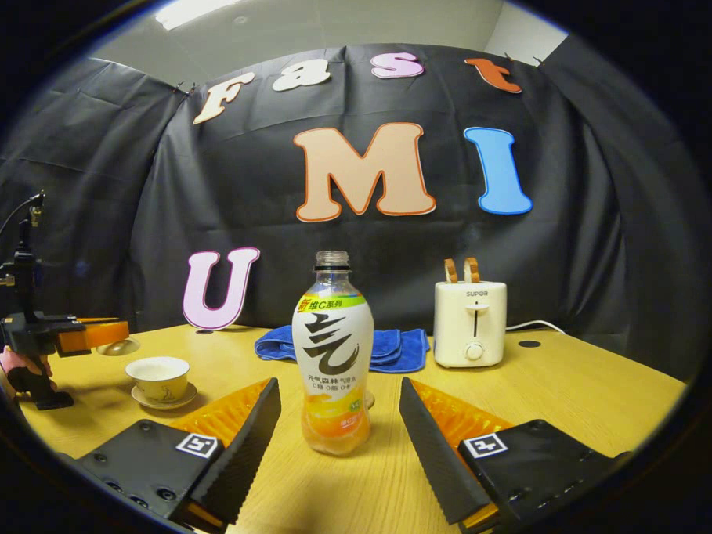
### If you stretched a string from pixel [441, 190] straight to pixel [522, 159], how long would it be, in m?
Around 0.277m.

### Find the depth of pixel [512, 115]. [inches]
Around 20.5in.

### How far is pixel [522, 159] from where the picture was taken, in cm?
Around 52.0cm.

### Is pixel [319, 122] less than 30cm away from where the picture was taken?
No.

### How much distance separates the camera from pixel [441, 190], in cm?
Around 58.0cm.

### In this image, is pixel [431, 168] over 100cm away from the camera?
No.

